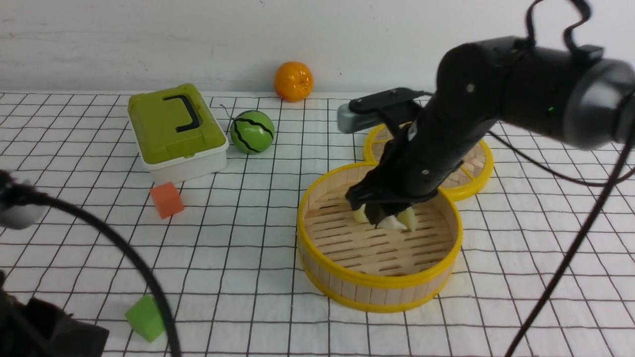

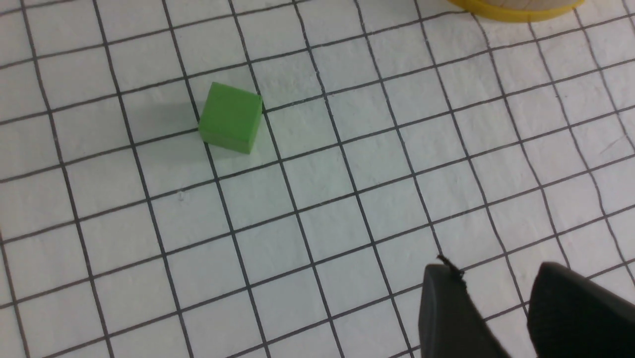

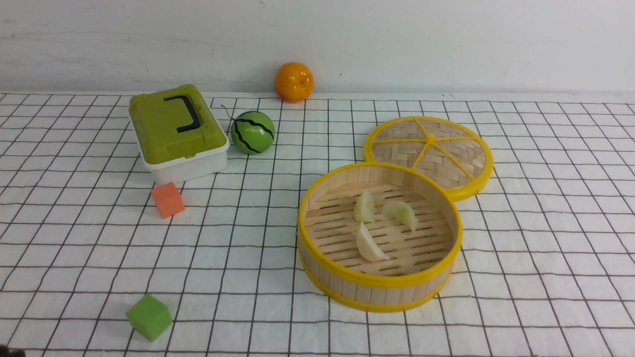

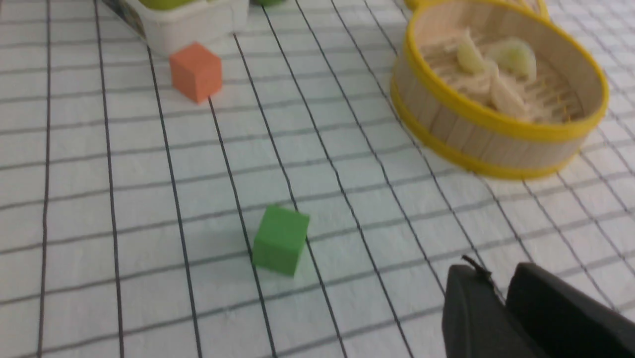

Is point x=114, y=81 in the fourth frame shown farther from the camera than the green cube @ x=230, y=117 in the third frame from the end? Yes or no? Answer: Yes
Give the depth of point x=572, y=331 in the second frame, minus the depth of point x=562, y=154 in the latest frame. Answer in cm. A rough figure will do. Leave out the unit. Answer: -37
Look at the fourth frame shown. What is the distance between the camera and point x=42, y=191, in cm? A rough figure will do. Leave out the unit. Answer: 37
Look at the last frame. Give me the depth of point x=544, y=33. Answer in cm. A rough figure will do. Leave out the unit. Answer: 54
